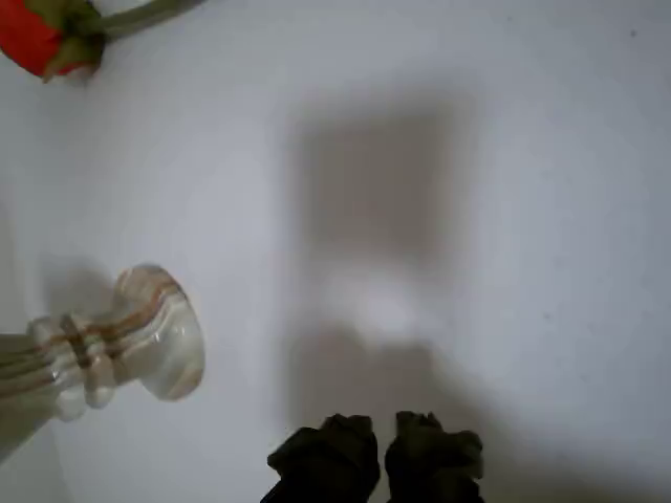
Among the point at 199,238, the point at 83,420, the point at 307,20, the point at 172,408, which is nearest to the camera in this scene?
the point at 307,20

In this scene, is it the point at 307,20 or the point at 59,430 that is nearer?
the point at 307,20

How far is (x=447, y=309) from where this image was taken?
0.09 m

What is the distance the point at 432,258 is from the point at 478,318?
0.02 m

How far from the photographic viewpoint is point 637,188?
0.204 feet

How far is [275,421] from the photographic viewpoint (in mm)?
143

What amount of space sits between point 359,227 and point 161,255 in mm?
101

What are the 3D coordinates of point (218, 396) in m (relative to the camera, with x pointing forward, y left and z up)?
(0.163, 0.039, -0.054)

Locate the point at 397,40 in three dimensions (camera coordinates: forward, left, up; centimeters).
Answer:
(8.0, -2.0, 5.1)

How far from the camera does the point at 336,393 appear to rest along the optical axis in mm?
119

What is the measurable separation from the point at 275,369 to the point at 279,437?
31 millimetres

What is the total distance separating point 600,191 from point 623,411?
44 mm

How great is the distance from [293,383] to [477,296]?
0.238ft

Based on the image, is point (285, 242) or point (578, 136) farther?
point (285, 242)

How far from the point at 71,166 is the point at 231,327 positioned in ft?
0.44

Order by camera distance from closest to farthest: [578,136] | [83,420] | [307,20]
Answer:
[578,136]
[307,20]
[83,420]

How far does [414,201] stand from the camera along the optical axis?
0.09m

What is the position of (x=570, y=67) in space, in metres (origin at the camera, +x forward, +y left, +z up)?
(0.064, -0.047, 0.037)

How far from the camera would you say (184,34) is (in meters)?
0.12

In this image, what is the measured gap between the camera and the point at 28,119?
0.715ft

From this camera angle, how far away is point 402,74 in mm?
81

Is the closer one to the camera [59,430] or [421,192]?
[421,192]

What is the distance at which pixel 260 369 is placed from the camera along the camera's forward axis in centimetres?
14.0
